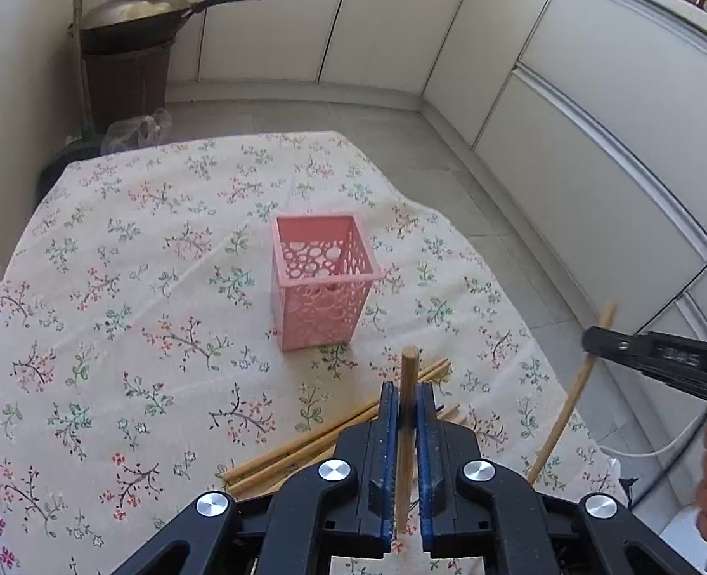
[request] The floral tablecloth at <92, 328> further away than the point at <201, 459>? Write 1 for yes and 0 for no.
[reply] 1
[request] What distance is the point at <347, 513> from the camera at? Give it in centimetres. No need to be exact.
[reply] about 7 cm
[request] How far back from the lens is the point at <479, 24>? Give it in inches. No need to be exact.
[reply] about 39 in
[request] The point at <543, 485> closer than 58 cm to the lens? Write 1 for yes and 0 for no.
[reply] 1
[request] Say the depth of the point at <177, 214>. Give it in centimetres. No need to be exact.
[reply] about 42 cm
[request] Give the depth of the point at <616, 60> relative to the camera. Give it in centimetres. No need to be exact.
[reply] about 60 cm
